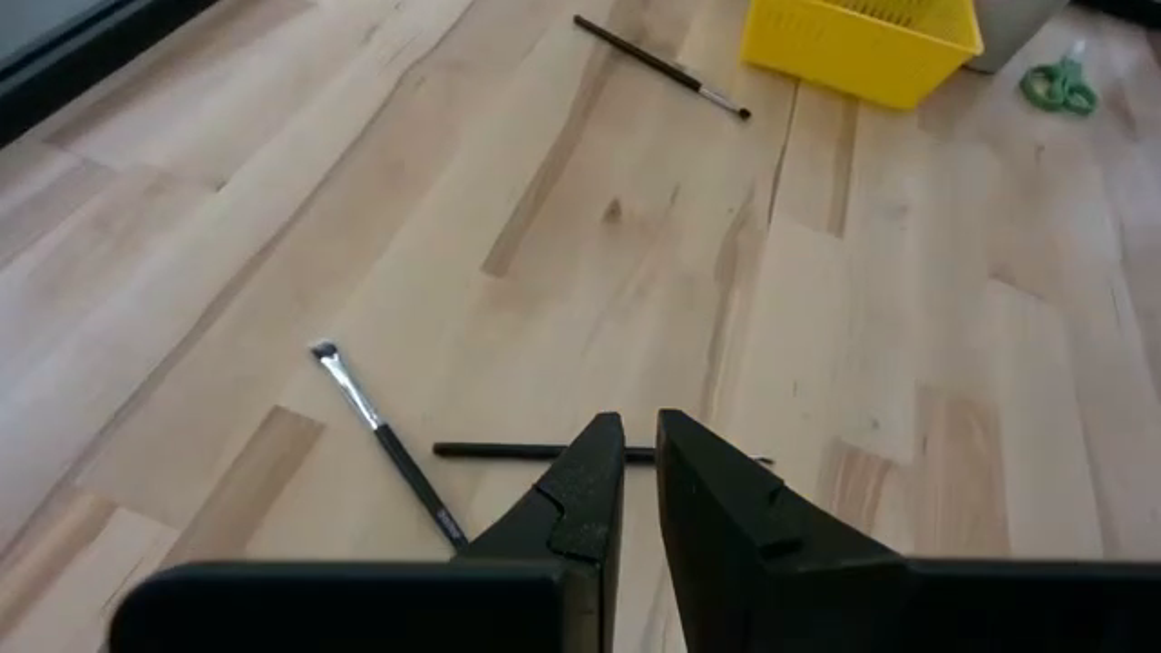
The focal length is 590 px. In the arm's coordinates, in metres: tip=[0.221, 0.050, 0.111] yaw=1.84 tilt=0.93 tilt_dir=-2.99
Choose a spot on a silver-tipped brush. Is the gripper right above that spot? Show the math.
Silver-tipped brush: at (372, 427)
Where the gripper would land: (563, 566)
Offset right in the image ≈ -0.075 m
Offset up in the image ≈ 0.049 m
Image right, in the arm's axes = (cos(yaw), sin(yaw)) = (cos(1.84), sin(1.84)) = (-0.266, 0.964)
Image up, in the arm's axes = (-sin(yaw), cos(yaw)) = (-0.964, -0.266)
Move = offset right · image right + offset up · image up = -0.075 · (-0.266, 0.964) + 0.049 · (-0.964, -0.266) = (-0.027, -0.085) m
Target = tip + move = (0.221, 0.050) + (-0.027, -0.085) = (0.194, -0.035) m
Length of the move = √((-0.027)² + (-0.085)²) = 0.089 m
Lined up (within 0.02 m)? 0.089 ≥ 0.02, so no
